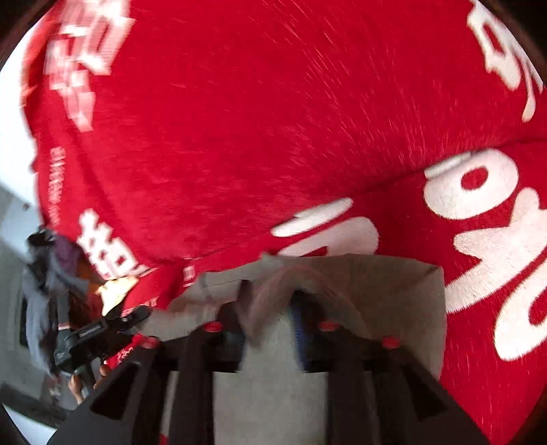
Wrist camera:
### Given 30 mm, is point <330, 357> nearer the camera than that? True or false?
False.

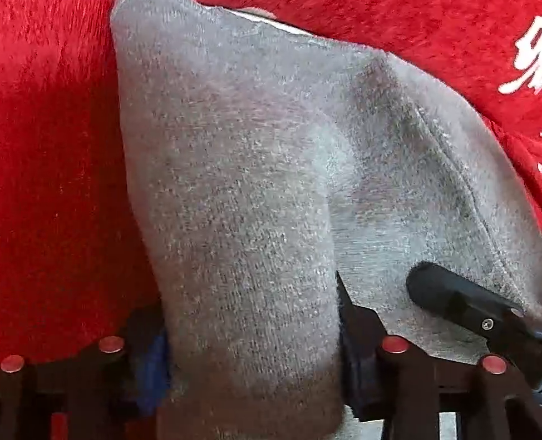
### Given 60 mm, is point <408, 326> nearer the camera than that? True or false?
False.

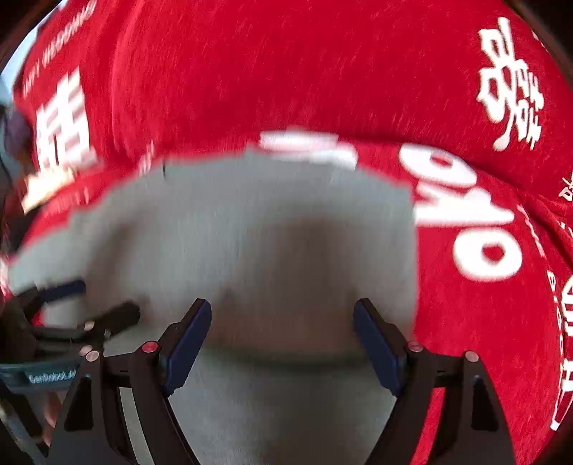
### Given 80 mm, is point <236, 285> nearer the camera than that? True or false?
False.

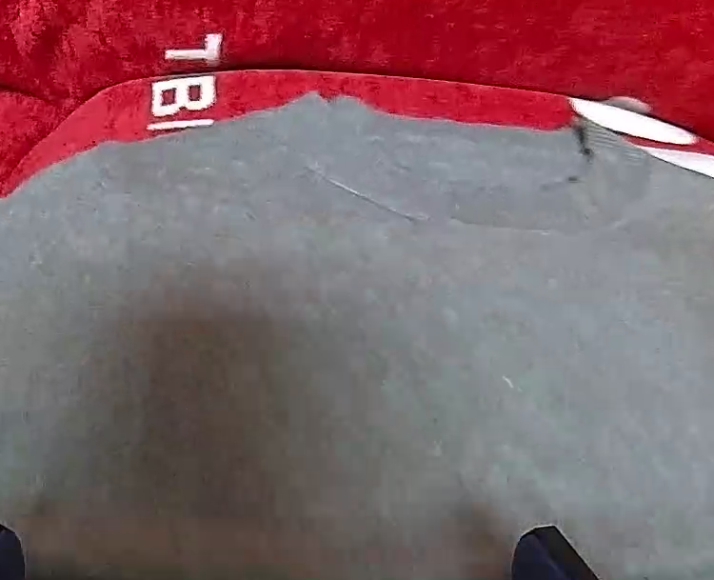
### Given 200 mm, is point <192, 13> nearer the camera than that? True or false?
False.

